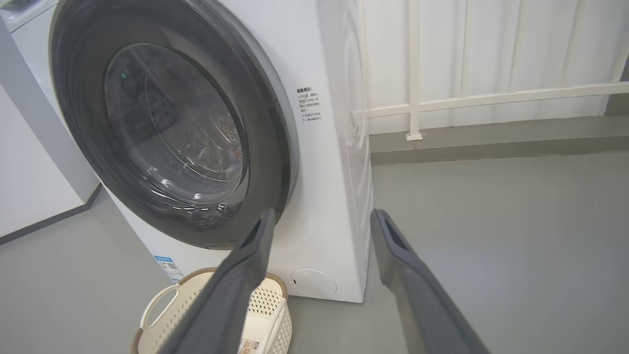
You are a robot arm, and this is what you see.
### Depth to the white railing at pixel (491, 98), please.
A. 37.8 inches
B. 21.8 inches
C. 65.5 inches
A

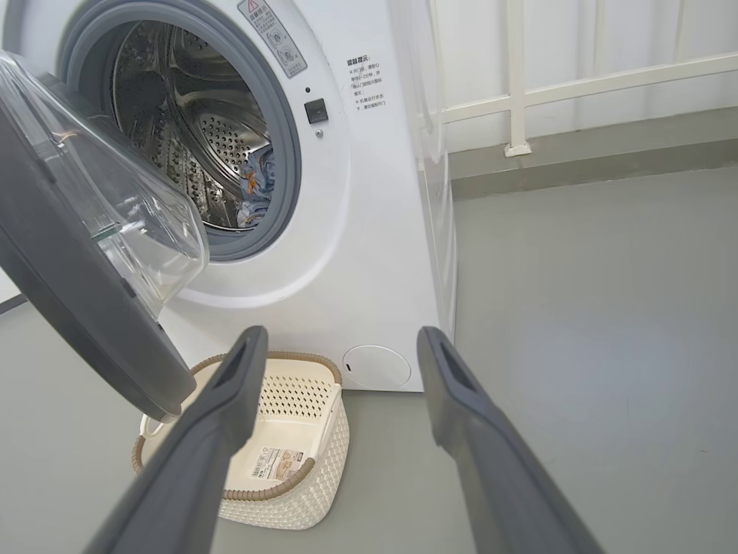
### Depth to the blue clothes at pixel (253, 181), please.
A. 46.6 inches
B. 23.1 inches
B

